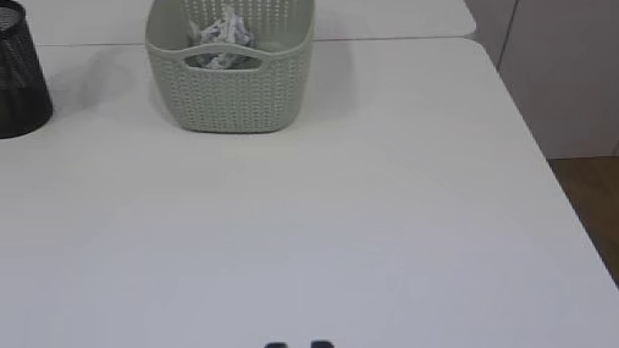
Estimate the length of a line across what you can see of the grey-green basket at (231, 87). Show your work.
Physical size ~ 14.5 cm
Edges: (147, 49), (311, 49)
Apparent size = 311 - 147 = 164 px
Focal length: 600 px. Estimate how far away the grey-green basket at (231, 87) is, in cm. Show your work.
Distance from the camera = focal length * physical size / apparent size = 600 * 14.5 / 164 = 53.0 cm
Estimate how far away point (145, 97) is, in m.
0.63
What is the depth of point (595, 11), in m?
1.32
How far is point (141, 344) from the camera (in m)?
0.41
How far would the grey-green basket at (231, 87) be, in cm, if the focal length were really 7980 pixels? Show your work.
Distance from the camera = focal length * physical size / apparent size = 7980 * 14.5 / 164 = 705.5 cm
